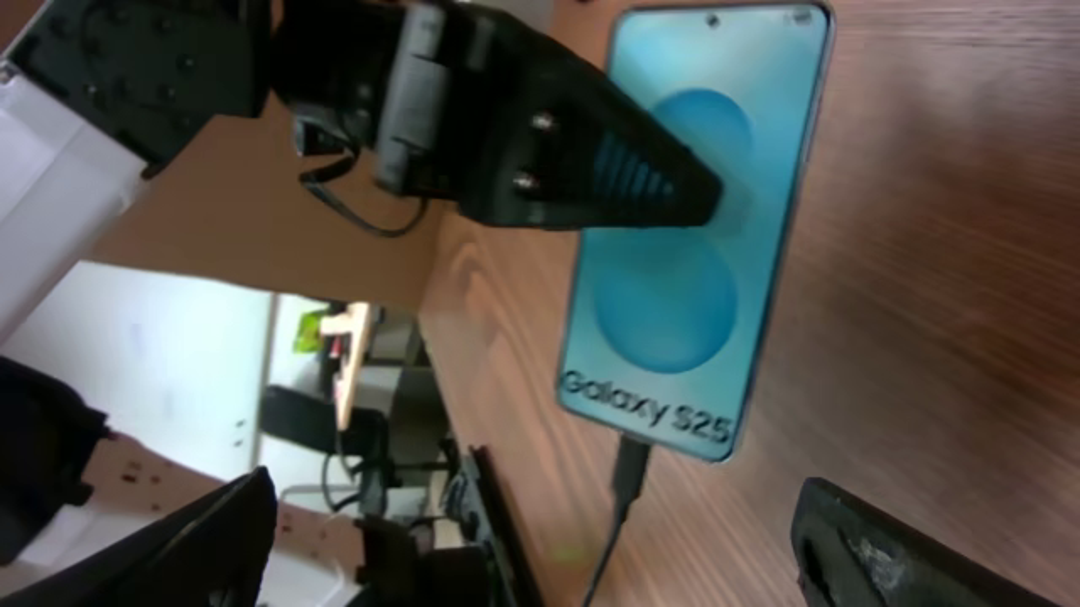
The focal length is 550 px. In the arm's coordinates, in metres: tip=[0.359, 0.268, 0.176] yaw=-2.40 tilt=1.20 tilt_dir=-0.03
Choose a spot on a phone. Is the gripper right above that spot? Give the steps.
Phone: at (718, 66)
Where the gripper would land: (1030, 485)
Error right in the image ≈ -0.010 m
Error up in the image ≈ 0.124 m
Image right, in the arm's axes = (cos(yaw), sin(yaw)) = (cos(-2.40), sin(-2.40)) = (-0.737, -0.675)
Image up, in the arm's axes = (-sin(yaw), cos(yaw)) = (0.675, -0.737)
Move = error right × image right + error up × image up = -0.010 × (-0.737, -0.675) + 0.124 × (0.675, -0.737) = (0.091, -0.085) m
Goal = tip + move = (0.359, 0.268) + (0.091, -0.085) = (0.450, 0.183) m
Length of the move = √(0.091² + (-0.085)²) = 0.125 m
Lined up (within 0.02 m)? 0.125 ≥ 0.02, so no
